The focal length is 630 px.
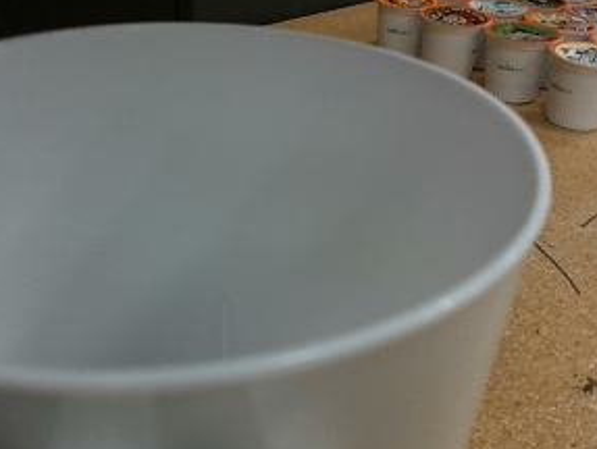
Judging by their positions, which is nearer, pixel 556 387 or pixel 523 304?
pixel 556 387

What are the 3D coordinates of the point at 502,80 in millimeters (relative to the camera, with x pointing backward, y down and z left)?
(-428, -97, -136)

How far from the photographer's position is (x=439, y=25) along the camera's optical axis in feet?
1.435

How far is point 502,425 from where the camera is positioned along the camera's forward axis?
0.675 feet

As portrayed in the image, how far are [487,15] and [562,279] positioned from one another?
251 mm

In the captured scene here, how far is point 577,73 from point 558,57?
0.016 metres

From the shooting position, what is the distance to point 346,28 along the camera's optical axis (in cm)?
56.3

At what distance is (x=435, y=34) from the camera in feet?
1.451

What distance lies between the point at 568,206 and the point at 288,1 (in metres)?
0.335

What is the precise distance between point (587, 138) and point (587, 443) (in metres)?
0.247

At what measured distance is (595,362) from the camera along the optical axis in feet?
0.761

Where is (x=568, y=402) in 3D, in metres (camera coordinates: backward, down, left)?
(-0.215, 0.060, -0.091)

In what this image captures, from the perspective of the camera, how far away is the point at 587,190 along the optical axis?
340mm

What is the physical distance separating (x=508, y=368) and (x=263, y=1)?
0.408m

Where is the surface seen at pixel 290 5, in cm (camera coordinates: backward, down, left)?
(-56.6, -19.4, 0.7)

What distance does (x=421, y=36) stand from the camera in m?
0.474

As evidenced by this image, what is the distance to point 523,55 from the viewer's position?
1.355ft

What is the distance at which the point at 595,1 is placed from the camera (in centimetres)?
51.9

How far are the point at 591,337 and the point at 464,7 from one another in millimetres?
306
